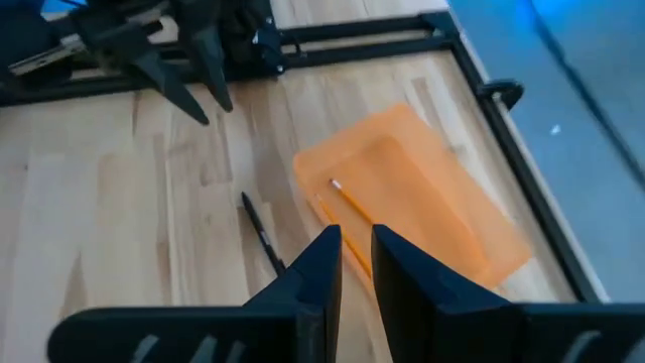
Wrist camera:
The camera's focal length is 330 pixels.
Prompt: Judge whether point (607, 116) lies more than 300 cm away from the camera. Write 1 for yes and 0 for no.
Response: 0

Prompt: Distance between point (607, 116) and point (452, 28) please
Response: roughly 166.9 cm

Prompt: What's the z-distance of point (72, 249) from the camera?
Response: roughly 39.6 cm

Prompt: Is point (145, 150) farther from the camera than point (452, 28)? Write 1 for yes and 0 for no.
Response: 0

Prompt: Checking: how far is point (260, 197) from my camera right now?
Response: roughly 44.4 cm

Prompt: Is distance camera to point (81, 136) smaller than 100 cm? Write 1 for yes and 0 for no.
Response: 1

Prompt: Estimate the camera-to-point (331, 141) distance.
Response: roughly 47.8 cm

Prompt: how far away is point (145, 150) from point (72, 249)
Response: roughly 15.2 cm

